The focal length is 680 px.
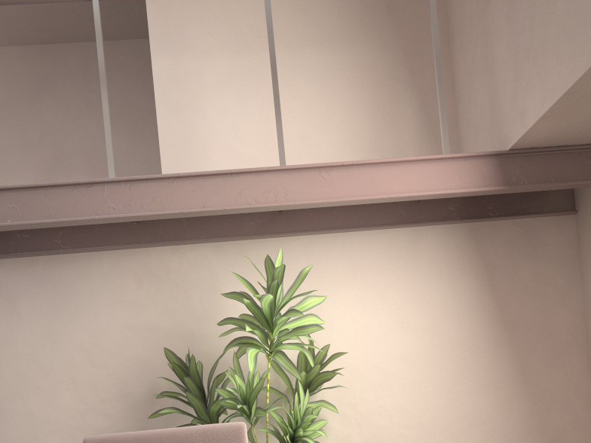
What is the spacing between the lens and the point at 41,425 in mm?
4028

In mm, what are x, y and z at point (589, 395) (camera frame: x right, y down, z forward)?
(1885, 1087, 4183)

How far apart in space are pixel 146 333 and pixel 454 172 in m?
2.03

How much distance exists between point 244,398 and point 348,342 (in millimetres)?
986

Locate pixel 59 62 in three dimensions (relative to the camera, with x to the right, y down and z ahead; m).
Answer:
(-2.04, -1.33, 6.51)

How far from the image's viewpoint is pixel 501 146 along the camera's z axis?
3.86m

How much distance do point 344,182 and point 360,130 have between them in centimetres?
101

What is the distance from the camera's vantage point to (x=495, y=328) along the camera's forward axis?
427 cm

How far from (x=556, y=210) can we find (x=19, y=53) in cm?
473

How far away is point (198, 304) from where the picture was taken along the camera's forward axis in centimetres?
424

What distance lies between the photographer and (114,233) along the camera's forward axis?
4305mm

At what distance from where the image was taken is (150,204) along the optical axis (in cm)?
365

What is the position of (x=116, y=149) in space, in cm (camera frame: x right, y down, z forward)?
(-156, -60, 635)

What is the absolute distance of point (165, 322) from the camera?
4.21 meters

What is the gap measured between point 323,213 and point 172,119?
113 cm

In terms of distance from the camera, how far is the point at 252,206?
363 centimetres

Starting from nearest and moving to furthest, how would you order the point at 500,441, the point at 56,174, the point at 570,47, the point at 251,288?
the point at 570,47
the point at 251,288
the point at 500,441
the point at 56,174

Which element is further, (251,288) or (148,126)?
(148,126)

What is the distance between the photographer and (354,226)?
437 cm

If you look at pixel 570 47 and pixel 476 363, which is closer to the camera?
pixel 570 47

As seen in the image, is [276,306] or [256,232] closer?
[276,306]

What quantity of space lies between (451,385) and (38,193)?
261 centimetres

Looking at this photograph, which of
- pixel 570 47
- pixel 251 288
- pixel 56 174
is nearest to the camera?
pixel 570 47
